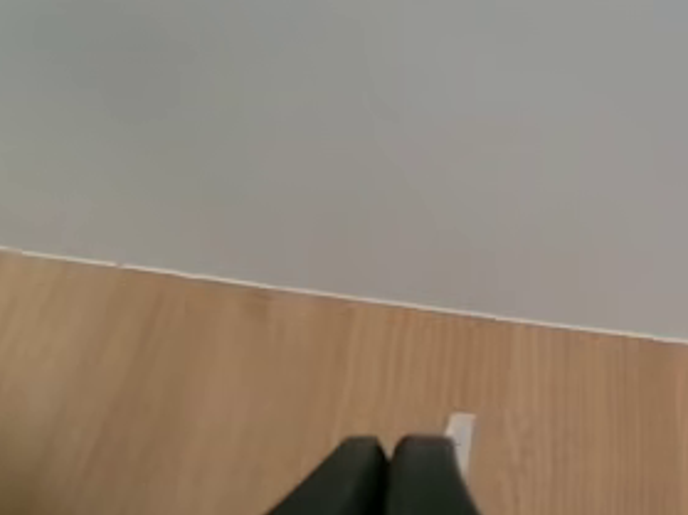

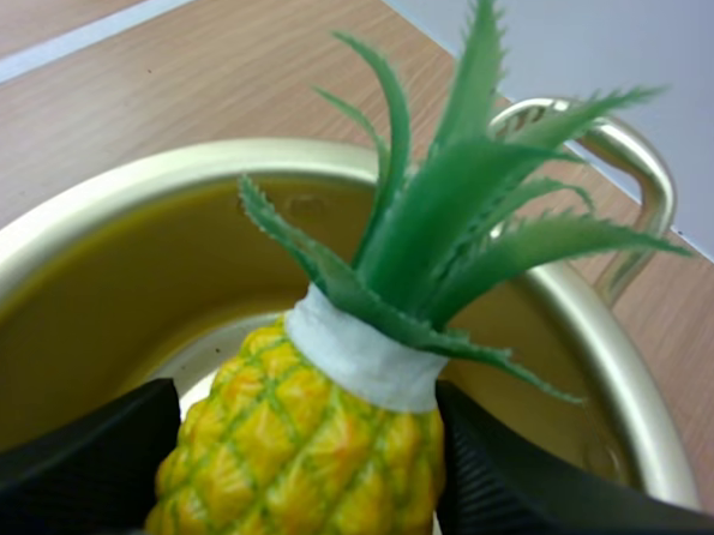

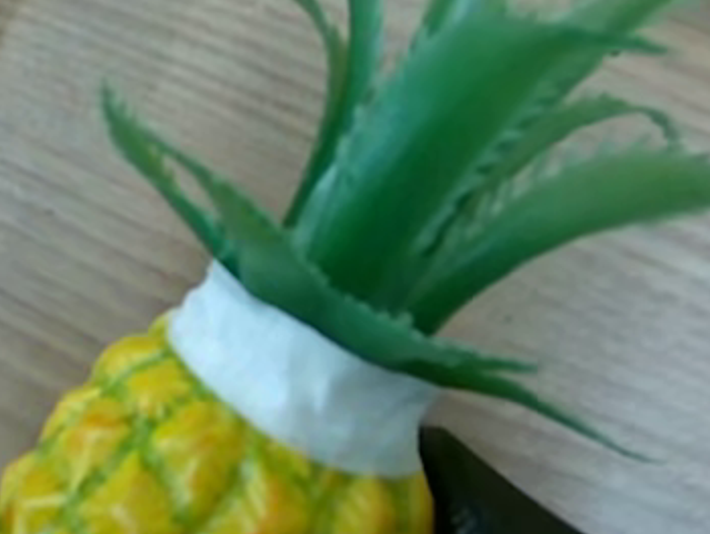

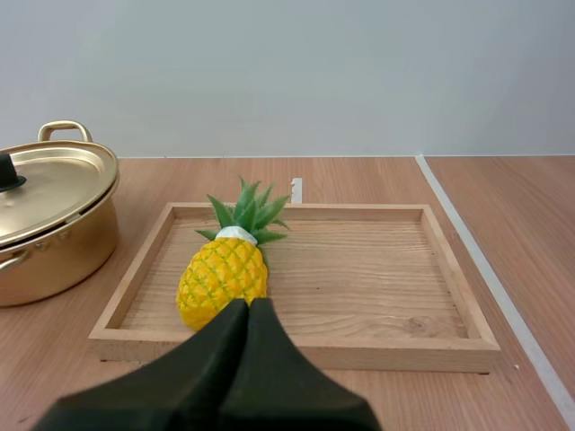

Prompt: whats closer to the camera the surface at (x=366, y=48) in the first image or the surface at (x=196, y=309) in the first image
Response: The surface at (x=366, y=48) in the first image

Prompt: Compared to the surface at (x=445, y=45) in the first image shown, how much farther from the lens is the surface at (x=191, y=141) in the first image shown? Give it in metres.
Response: 0.076 metres

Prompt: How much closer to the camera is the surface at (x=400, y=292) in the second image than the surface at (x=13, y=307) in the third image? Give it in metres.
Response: 0.049 metres

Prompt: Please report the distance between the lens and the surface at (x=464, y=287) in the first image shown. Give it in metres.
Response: 0.474 metres

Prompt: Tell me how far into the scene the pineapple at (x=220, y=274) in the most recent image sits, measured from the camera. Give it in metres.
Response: 0.210 metres

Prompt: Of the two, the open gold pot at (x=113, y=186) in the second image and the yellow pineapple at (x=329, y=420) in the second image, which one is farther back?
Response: The open gold pot

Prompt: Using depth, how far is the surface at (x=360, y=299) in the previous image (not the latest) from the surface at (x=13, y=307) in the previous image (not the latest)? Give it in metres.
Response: 0.077 metres

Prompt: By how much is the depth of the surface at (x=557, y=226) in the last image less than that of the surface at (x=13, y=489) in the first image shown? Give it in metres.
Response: 0.103 metres

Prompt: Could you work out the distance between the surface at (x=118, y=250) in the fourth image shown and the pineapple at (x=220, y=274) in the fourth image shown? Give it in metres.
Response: 0.171 metres

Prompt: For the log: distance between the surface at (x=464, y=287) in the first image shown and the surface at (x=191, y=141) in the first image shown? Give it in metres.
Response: 0.148 metres

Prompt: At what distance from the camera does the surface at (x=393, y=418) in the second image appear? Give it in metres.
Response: 0.084 metres

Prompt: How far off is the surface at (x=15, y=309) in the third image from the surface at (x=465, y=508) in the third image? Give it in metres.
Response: 0.086 metres

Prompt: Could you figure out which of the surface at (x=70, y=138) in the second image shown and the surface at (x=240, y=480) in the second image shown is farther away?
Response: The surface at (x=70, y=138) in the second image shown

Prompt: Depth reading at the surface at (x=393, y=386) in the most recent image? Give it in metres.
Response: 0.217 metres

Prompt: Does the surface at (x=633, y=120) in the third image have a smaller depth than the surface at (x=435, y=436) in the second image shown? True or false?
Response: False

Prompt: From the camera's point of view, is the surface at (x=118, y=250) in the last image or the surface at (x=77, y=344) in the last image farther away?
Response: The surface at (x=118, y=250) in the last image

